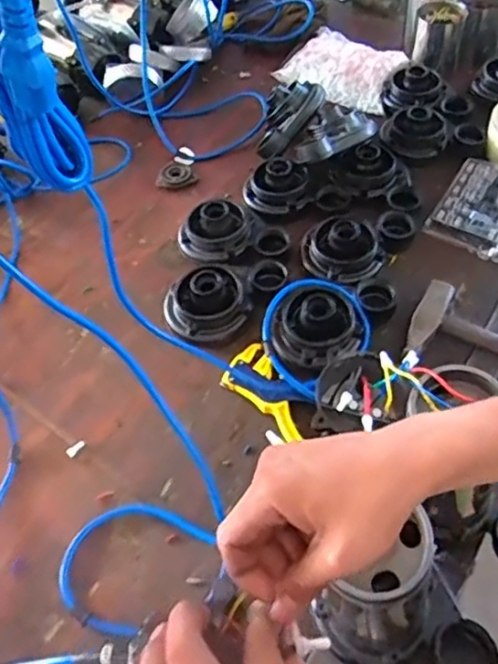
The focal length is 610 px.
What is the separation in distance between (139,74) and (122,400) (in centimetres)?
59.6

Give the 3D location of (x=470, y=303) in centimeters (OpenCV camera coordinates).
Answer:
(29.6, -4.2, 80.6)

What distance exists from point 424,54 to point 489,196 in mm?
375

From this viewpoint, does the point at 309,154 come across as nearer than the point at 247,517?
No

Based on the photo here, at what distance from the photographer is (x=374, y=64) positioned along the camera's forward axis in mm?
1092

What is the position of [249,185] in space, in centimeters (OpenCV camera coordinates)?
(0.1, -23.2, 92.5)

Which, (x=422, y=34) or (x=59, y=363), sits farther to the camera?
(x=422, y=34)

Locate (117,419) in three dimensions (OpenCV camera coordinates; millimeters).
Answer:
(-160, 100, 787)

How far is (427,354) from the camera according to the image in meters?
0.78

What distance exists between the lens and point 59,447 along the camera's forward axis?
0.76 m

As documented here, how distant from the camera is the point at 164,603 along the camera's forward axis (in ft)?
2.21

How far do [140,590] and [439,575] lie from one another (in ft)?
0.98

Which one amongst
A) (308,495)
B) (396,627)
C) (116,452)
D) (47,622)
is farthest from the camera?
(116,452)

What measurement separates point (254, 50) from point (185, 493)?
96.5 centimetres

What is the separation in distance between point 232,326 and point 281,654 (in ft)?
1.55

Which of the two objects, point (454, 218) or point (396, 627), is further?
point (454, 218)

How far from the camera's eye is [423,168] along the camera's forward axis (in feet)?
3.27

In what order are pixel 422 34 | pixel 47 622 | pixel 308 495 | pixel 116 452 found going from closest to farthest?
pixel 308 495 < pixel 47 622 < pixel 116 452 < pixel 422 34

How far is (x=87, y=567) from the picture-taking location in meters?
0.69

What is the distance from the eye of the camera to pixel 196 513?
68.5cm

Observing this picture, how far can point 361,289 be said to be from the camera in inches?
32.54

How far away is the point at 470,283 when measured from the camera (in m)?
0.84

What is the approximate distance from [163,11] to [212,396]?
0.91 metres
